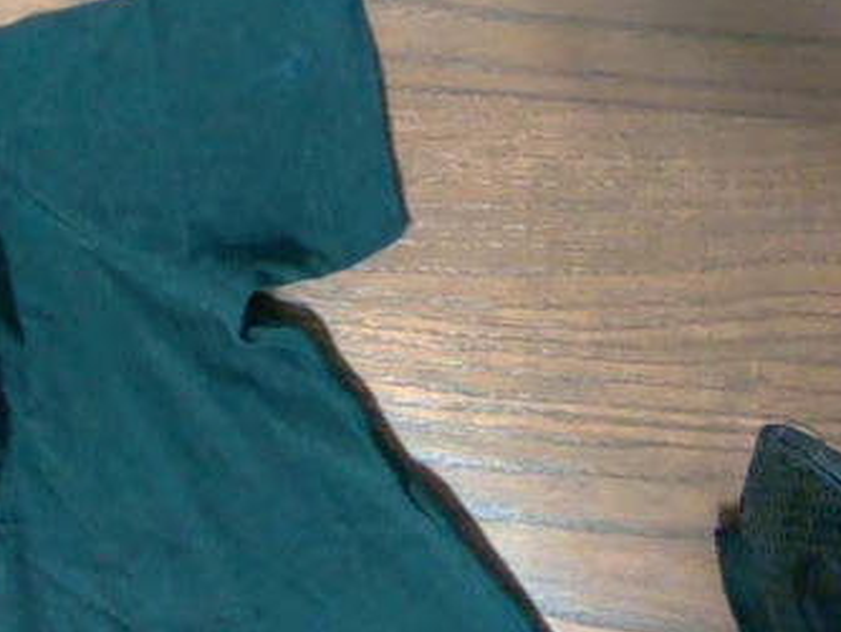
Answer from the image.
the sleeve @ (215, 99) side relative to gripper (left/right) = left
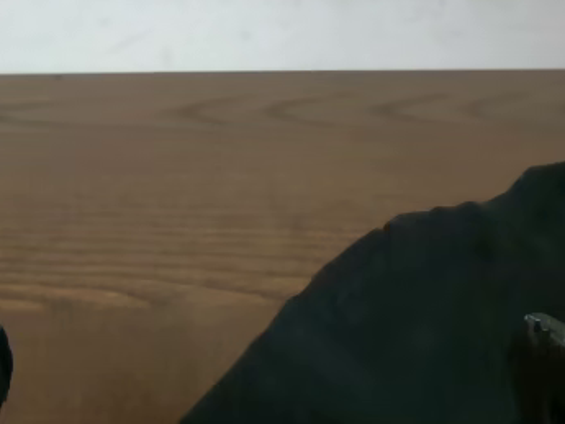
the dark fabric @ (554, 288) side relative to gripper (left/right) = right
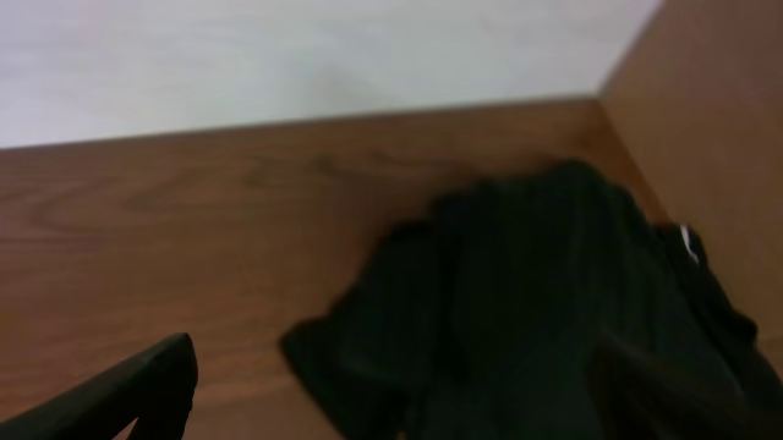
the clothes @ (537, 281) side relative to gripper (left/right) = right
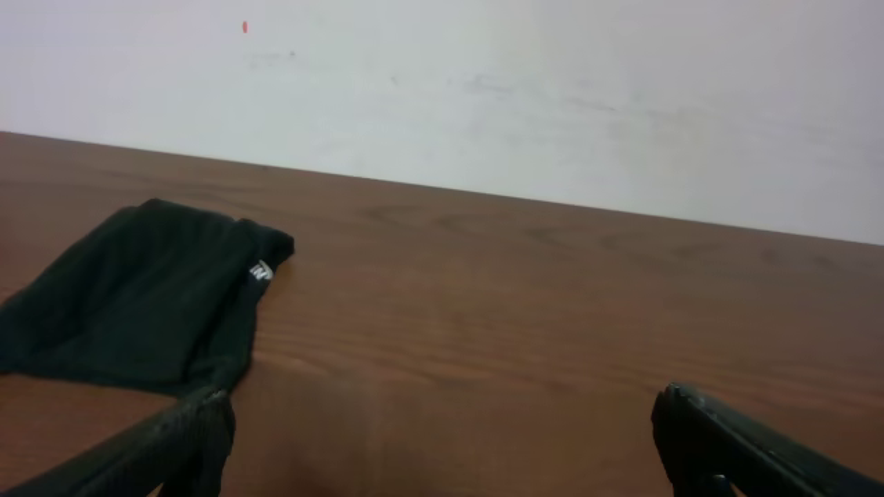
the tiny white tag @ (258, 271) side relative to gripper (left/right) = left
